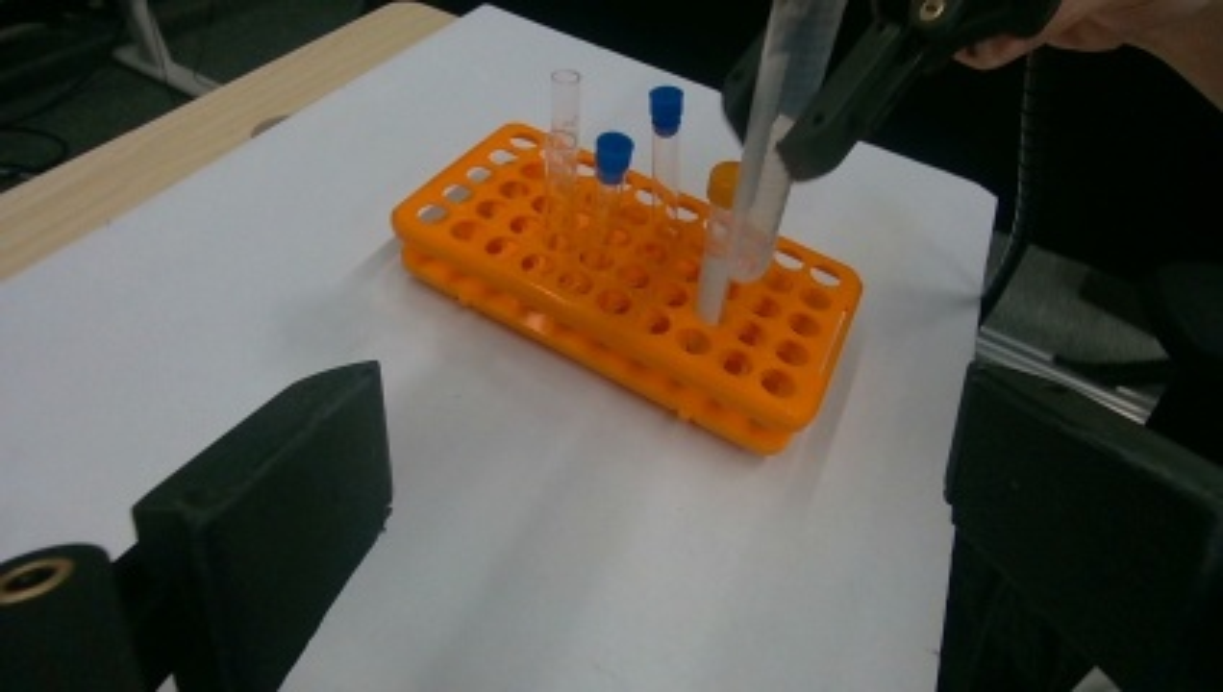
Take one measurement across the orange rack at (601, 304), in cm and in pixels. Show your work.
Actual size: about 23.9 cm
Edges: (430, 182), (830, 374)
Size in pixels = sqrt((830 - 430)^2 + (374 - 182)^2) = 444 px
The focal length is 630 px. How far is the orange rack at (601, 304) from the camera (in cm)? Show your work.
Depth = focal length * actual size / size in pixels = 630 * 23.9 / 444 = 33.9 cm
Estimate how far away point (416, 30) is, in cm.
59.2
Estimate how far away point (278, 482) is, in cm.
6.7
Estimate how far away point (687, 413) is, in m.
0.32
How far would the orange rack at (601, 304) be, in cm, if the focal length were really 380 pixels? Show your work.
Depth = focal length * actual size / size in pixels = 380 * 23.9 / 444 = 20.5 cm
